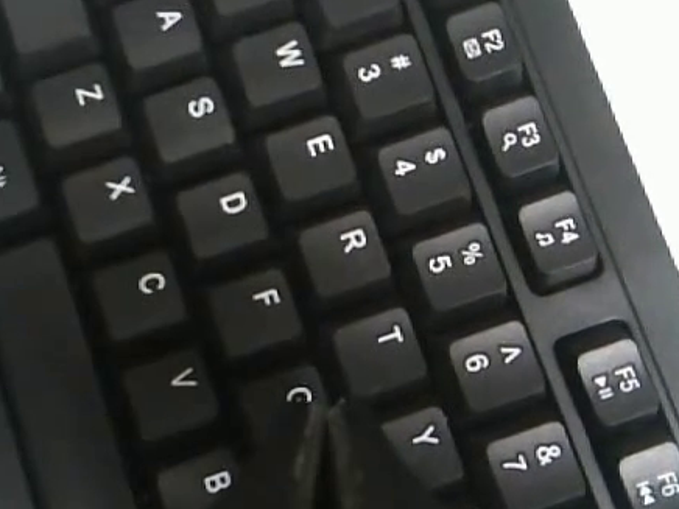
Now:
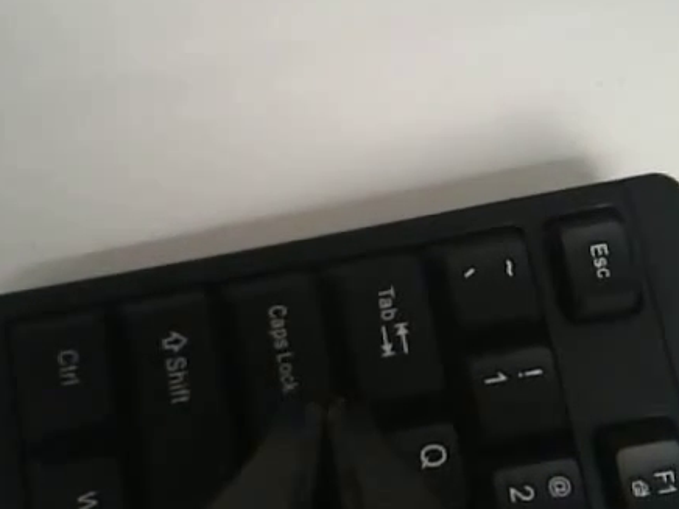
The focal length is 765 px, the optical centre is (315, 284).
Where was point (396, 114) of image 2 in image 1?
out of view
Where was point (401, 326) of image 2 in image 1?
out of view
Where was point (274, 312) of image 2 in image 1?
out of view
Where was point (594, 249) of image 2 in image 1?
out of view
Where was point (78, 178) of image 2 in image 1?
out of view
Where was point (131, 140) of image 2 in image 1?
out of view
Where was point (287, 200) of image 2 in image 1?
out of view
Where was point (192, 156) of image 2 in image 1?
out of view
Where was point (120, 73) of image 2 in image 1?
out of view
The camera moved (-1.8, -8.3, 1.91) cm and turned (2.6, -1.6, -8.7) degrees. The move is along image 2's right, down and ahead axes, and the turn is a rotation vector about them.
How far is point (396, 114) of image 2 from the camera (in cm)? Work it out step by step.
In image 1: out of view, so can't triangulate
Depth ≈ 15.7 cm
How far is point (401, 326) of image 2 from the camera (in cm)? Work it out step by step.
In image 1: out of view, so can't triangulate
Depth ≈ 13.2 cm
